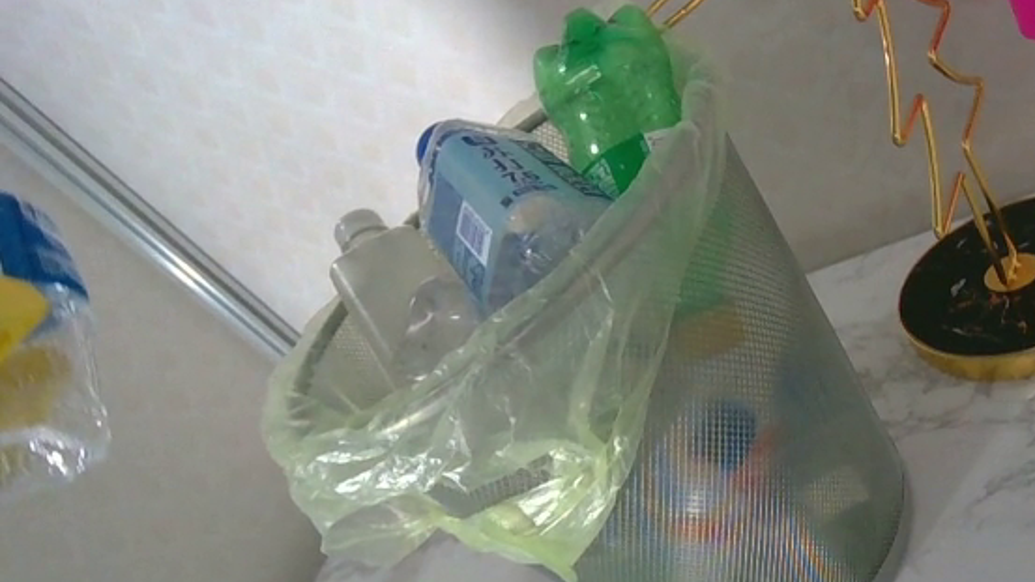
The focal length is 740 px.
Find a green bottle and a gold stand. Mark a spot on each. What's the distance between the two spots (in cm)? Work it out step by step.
Green bottle: at (605, 83), depth ≈ 31.4 cm
Gold stand: at (1020, 292), depth ≈ 47.4 cm
Gap in the image plane ≈ 28.0 cm
Depth gap = 47.4 - 31.4 = 16.0 cm
Straight-line distance = √(gap in the image plane² + depth gap²) = √(28.0² + 16.0²) = 32.2 cm
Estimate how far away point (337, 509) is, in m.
0.308
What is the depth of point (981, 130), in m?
0.559
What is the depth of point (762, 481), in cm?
33.4
